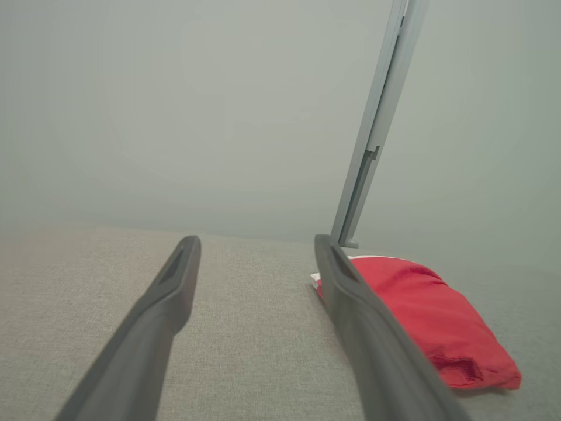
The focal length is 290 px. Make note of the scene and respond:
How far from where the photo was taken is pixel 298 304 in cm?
31.4

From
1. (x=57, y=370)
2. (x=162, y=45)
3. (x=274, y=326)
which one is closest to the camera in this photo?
(x=57, y=370)

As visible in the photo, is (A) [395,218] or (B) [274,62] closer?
(B) [274,62]

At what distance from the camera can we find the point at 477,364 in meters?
0.236

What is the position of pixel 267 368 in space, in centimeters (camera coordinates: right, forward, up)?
(-1.1, 23.4, -13.3)

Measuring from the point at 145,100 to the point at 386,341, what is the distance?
2.242 feet

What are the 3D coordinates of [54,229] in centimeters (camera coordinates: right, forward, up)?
(-33.1, 39.3, -2.7)

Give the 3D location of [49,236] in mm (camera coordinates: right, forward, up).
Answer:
(-321, 372, -36)

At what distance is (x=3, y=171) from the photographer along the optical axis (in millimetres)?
598

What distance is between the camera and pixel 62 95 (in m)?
0.573

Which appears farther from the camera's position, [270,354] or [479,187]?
[479,187]

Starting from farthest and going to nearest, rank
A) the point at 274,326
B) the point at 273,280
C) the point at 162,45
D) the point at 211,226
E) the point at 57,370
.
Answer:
the point at 211,226 > the point at 162,45 > the point at 273,280 > the point at 274,326 > the point at 57,370

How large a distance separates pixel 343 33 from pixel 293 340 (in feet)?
2.099

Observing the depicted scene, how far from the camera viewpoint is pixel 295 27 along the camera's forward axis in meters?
0.618

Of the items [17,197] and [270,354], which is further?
[17,197]

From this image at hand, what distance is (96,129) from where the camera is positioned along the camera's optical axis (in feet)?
1.996

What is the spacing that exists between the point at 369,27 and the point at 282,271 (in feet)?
1.898

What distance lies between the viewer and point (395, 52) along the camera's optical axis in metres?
0.685

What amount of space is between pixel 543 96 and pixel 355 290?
3.176ft

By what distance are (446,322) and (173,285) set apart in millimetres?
285

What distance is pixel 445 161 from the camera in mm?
773

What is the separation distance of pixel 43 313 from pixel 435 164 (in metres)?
0.846

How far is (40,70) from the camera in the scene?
55.0 centimetres
